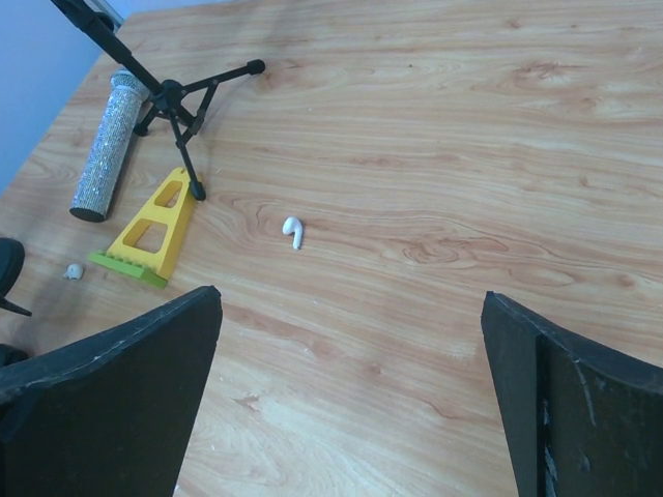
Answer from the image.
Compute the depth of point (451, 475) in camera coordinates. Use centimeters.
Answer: Looks like 27.6 centimeters.
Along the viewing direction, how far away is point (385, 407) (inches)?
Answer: The depth is 12.3 inches.
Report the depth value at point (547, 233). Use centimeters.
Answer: About 31.5 centimeters.
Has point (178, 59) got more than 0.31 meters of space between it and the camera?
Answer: yep
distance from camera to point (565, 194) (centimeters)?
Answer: Approximately 32.1 centimeters.
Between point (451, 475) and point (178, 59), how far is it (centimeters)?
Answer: approx 65.4 centimeters
